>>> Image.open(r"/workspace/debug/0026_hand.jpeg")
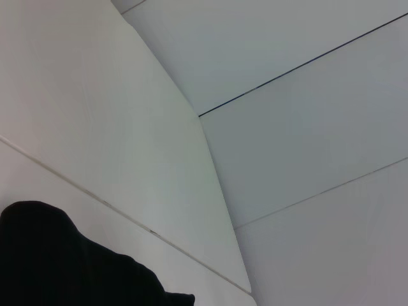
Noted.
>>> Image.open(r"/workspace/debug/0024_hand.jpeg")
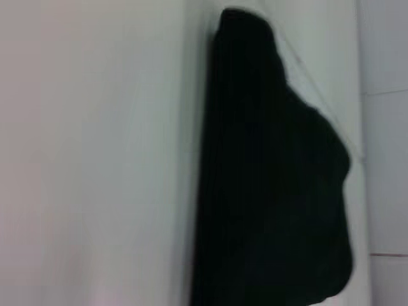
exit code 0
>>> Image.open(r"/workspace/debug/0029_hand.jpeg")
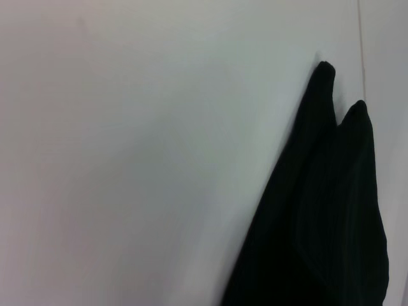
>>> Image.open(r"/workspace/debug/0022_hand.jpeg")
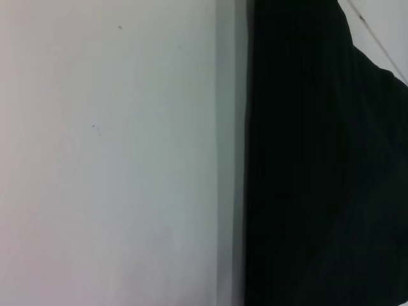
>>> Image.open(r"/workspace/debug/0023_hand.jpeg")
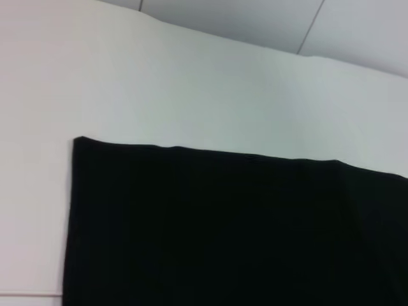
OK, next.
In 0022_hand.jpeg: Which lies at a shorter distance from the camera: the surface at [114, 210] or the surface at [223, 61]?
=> It looks like the surface at [114, 210] is nearer.
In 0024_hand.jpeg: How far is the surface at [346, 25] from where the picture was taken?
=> The depth is 842 millimeters.
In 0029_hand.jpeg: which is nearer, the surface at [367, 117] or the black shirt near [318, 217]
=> The black shirt near [318, 217].
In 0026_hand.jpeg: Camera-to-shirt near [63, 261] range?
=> Close to 309 millimeters.
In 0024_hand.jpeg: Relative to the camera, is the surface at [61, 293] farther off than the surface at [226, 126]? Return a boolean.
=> false
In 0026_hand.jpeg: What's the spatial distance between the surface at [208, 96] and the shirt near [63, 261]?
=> It comes to 885 millimeters.
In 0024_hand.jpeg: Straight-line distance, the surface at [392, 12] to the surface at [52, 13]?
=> I'd say 976 millimeters.
